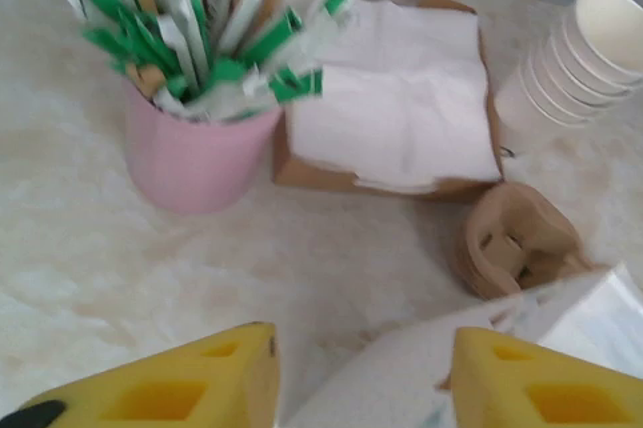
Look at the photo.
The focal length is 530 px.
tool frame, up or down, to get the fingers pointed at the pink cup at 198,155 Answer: down
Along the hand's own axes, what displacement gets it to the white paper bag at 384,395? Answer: right: 0.010 m, then down: 0.149 m, then forward: 0.114 m
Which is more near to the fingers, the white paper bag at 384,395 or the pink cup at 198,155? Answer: the white paper bag
